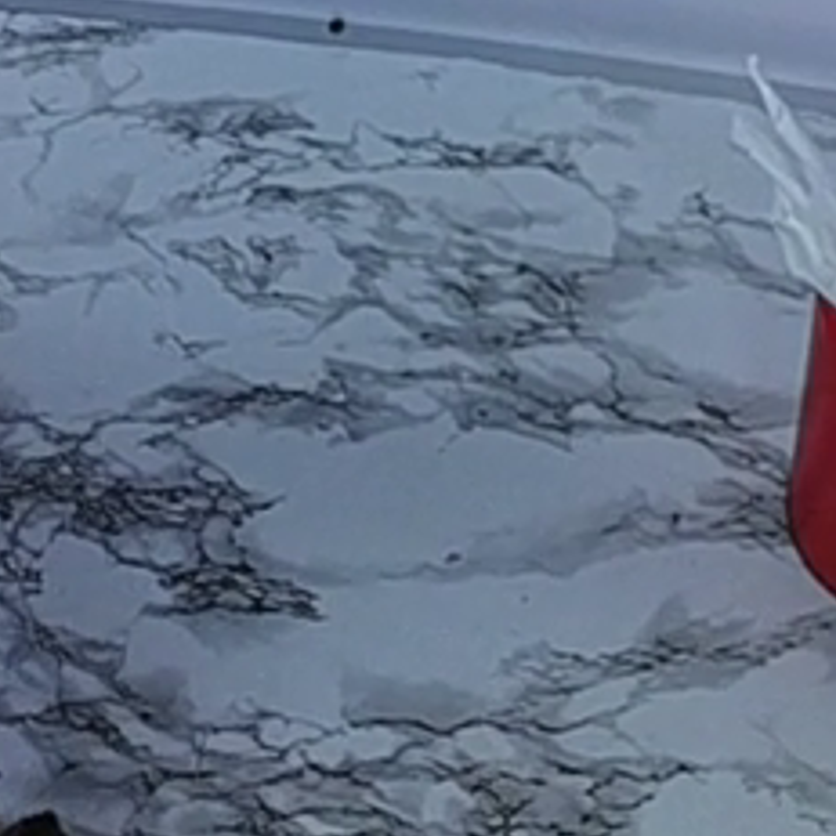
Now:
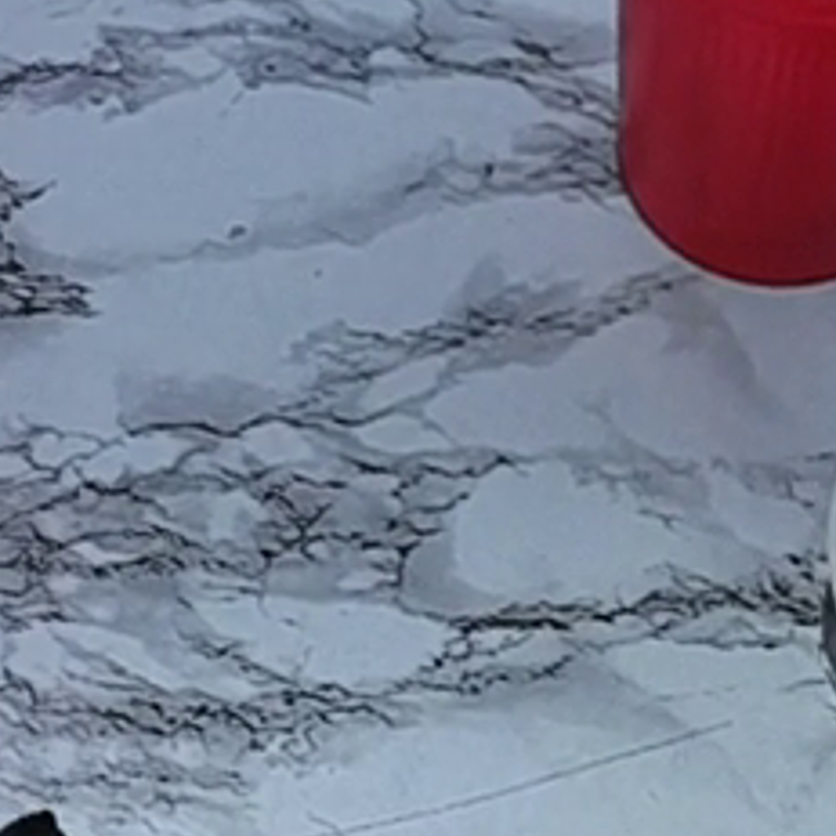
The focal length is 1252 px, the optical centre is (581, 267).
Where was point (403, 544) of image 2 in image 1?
[595, 835]
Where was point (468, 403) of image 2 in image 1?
[655, 719]
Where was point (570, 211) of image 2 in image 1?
[745, 558]
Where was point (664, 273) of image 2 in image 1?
[824, 614]
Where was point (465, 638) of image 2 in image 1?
out of view
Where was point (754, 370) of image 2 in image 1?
out of view
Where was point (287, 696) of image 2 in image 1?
out of view
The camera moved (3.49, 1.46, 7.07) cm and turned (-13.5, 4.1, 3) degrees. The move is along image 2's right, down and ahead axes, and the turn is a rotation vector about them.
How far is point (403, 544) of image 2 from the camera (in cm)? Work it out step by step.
Same point in image 1: (595, 835)
Lens distortion: too large to triangulate
Estimated depth: about 35.9 cm
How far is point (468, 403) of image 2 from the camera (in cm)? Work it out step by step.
Same point in image 1: (655, 719)
Lens distortion: too large to triangulate
Estimated depth: about 38.0 cm
